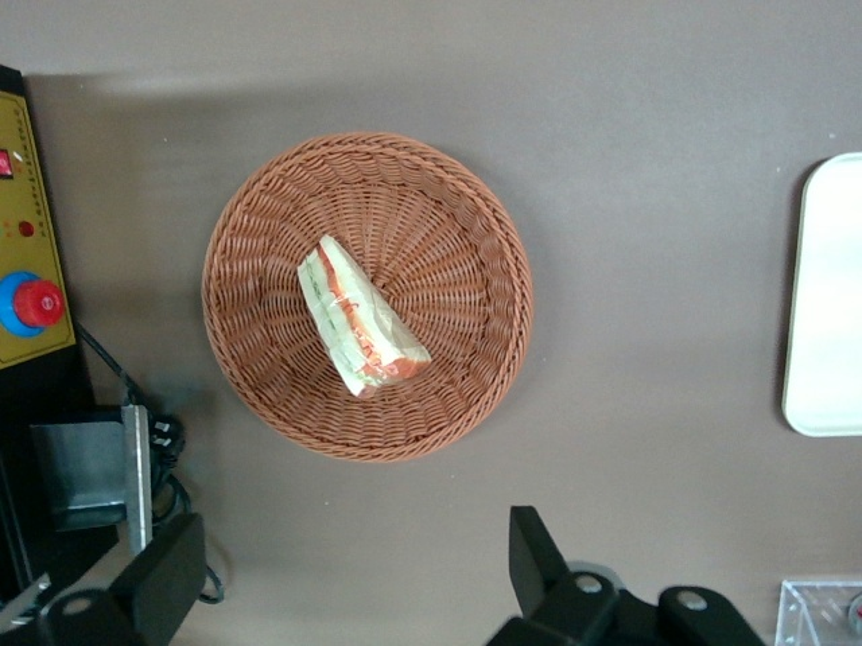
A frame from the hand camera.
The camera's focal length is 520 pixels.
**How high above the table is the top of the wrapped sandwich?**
12.5 cm

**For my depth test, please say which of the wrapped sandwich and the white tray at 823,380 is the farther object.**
the white tray

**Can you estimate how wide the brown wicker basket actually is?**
28.9 cm

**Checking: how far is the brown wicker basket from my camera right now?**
48.6 cm

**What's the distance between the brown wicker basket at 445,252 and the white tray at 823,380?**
38.5 cm

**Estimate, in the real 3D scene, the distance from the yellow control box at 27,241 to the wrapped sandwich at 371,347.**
34.2 cm

